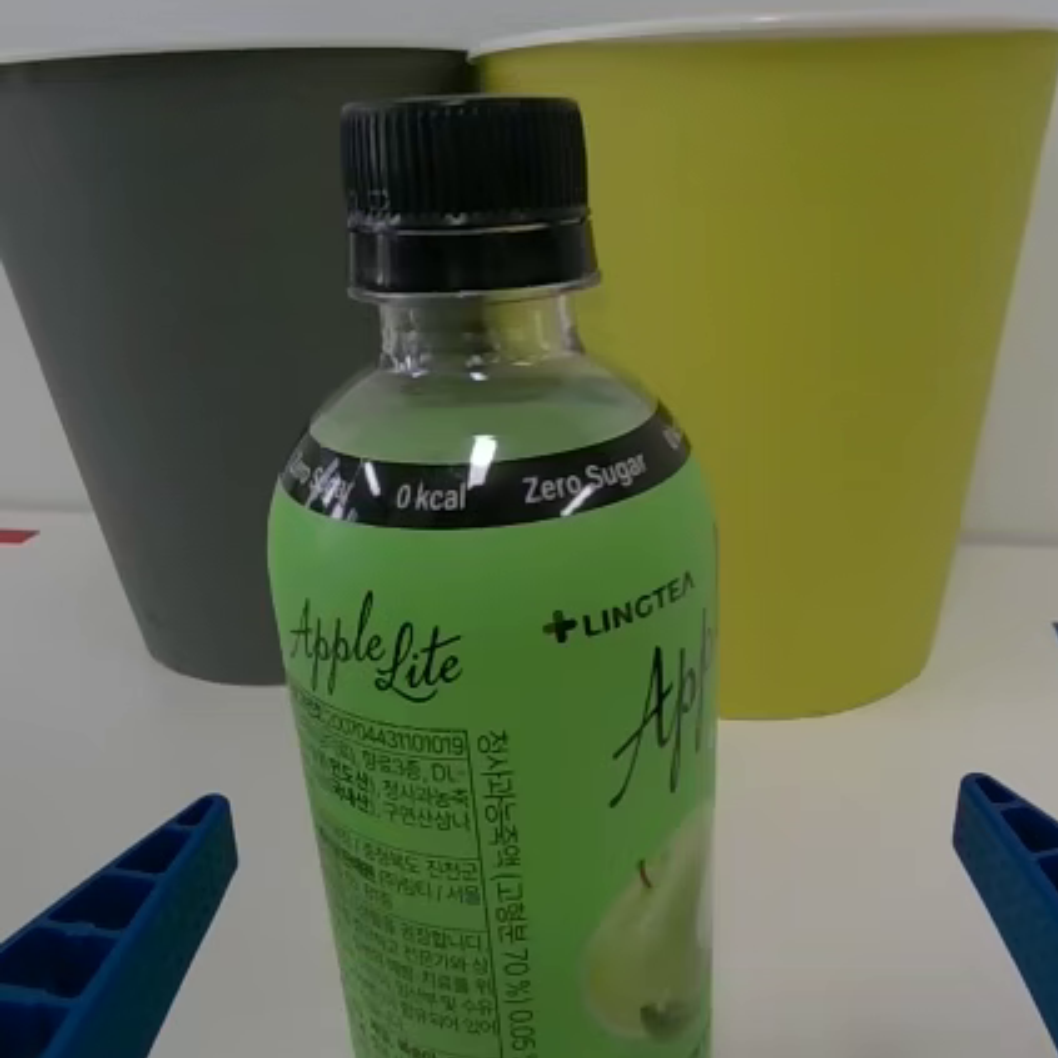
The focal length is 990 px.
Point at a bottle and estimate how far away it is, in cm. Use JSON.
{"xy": [501, 829], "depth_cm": 12.1}
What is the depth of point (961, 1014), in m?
0.240
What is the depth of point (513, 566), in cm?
11.0
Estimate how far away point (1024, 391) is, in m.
0.475
